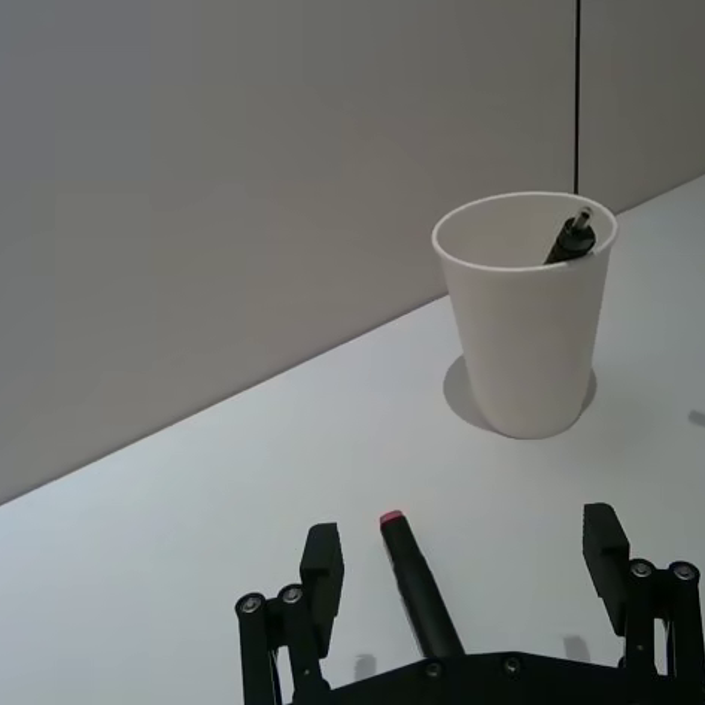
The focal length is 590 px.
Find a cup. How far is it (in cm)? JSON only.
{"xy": [528, 313], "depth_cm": 26.3}
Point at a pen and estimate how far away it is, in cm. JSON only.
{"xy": [577, 236], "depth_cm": 24.0}
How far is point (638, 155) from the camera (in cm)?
52.5
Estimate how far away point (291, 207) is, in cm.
35.5
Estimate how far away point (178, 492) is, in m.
0.312
